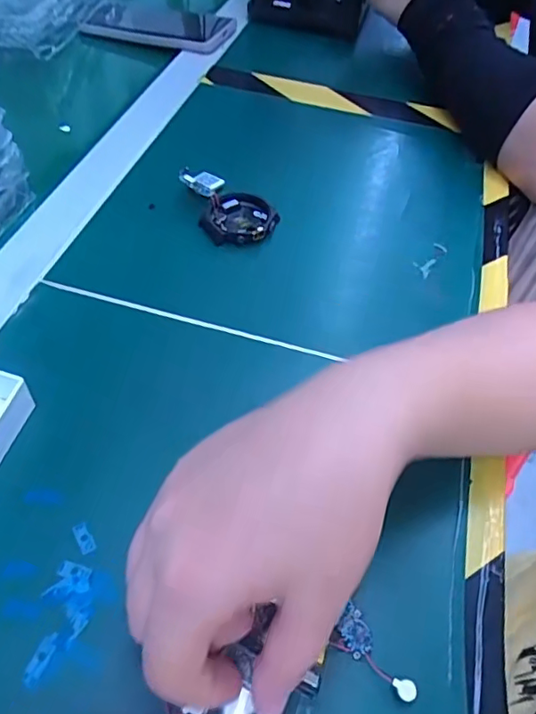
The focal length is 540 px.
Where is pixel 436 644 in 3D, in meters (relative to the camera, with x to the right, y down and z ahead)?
(0.074, 0.126, 0.237)

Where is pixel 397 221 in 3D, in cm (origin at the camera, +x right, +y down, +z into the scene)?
(9.9, -10.4, 41.3)

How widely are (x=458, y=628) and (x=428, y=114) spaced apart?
46.1 cm

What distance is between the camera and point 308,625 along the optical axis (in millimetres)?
180

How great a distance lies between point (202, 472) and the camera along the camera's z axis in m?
0.196

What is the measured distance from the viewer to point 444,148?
1.606ft

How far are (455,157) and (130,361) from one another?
343 millimetres

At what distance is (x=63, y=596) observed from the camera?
0.791ft

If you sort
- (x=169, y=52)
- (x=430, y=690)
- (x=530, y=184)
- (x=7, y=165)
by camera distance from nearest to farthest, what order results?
(x=430, y=690) → (x=7, y=165) → (x=530, y=184) → (x=169, y=52)

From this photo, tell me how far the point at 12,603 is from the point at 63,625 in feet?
0.082

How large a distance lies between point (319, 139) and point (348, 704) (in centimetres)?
42.5

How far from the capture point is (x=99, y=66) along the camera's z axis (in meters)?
0.607

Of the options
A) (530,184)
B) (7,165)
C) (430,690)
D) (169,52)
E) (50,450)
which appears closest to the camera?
(430,690)

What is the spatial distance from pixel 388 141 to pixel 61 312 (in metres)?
0.320

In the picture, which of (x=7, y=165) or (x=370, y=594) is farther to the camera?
(x=7, y=165)

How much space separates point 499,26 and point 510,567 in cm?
64.2

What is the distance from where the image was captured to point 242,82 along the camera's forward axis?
541 millimetres

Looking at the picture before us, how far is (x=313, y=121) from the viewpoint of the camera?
498mm

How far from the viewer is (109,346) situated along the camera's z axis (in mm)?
325

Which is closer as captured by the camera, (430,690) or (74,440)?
(430,690)

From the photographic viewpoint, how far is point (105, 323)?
0.337m

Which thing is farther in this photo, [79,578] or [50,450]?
[50,450]

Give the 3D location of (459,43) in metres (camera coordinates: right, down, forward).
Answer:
(0.186, -0.304, 0.521)
